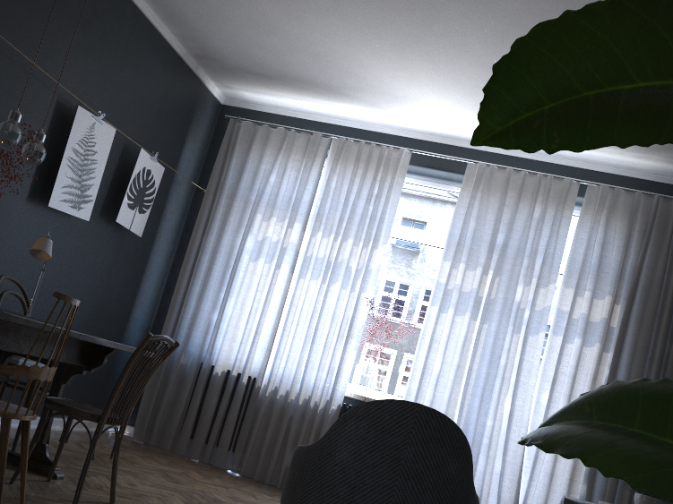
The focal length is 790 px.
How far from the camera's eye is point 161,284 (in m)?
6.64

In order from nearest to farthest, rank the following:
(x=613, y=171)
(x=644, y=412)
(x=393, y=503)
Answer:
(x=644, y=412) < (x=393, y=503) < (x=613, y=171)

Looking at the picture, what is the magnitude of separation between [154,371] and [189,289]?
280 centimetres

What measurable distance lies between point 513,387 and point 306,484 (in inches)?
137

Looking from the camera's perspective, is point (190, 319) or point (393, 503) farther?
point (190, 319)

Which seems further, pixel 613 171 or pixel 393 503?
pixel 613 171

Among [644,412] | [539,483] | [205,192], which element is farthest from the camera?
[205,192]

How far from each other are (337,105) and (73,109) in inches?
86.2

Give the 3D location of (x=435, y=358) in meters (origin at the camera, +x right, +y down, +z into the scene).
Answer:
(0.72, 0.78, 5.83)

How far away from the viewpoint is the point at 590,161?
6119 mm

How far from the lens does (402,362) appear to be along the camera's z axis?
6305 mm

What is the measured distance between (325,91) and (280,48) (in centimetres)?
67

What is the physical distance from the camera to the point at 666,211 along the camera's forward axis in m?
5.76

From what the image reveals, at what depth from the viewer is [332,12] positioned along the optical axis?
4.91 meters

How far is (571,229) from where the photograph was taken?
6.26m

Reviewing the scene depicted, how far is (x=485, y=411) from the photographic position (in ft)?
18.5

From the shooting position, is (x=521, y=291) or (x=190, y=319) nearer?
(x=521, y=291)

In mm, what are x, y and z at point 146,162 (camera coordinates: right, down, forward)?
(-1391, -655, 5791)

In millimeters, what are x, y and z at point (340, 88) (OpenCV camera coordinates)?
(25, -1236, 6043)

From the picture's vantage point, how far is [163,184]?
6.32 metres

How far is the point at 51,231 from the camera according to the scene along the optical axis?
507 cm

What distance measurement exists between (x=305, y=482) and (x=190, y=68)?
454cm

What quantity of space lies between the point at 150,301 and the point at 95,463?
2.07 metres
